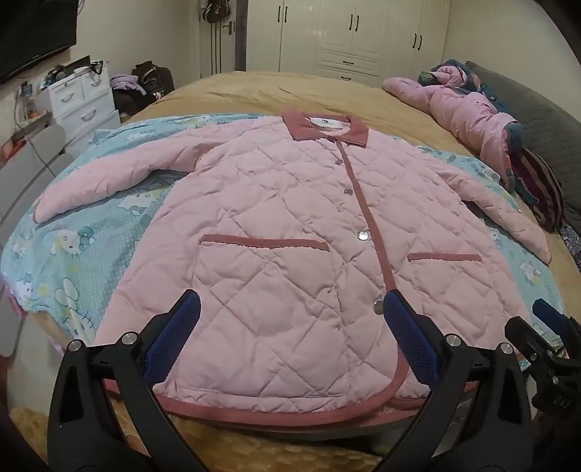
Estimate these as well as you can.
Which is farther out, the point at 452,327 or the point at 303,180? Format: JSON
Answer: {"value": "point at 303,180"}
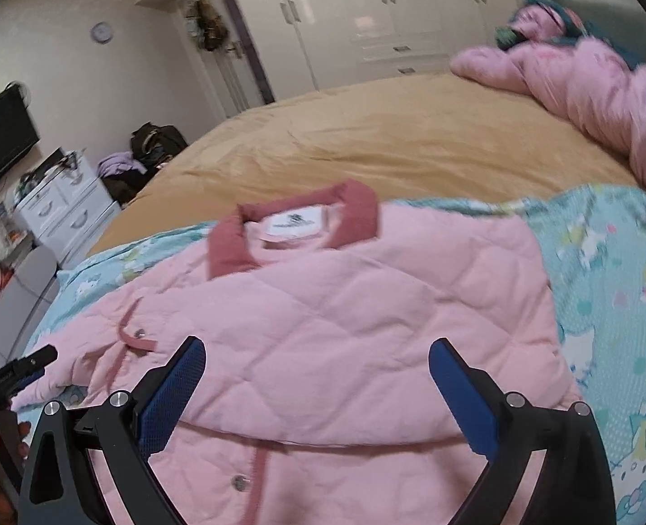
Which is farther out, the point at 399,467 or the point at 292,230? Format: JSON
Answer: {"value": "point at 292,230"}
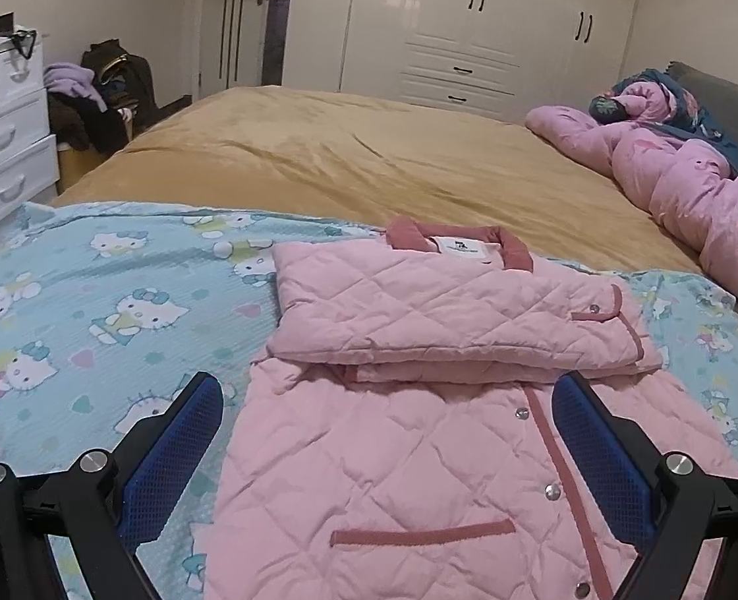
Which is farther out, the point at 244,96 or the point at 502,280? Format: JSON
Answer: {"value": "point at 244,96"}
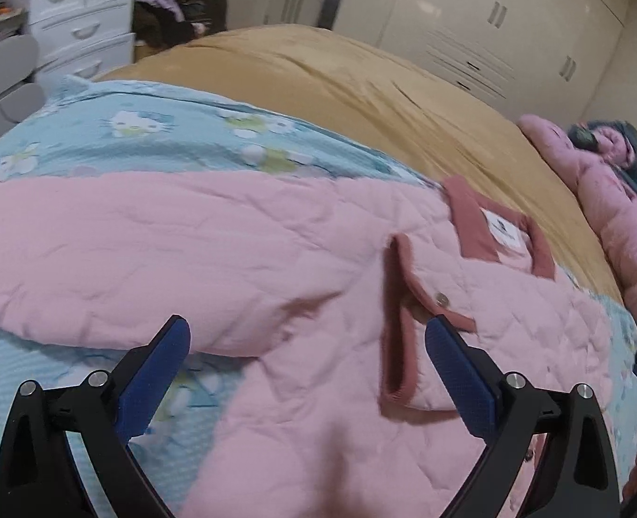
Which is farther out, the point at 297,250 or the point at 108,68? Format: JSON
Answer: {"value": "point at 108,68"}
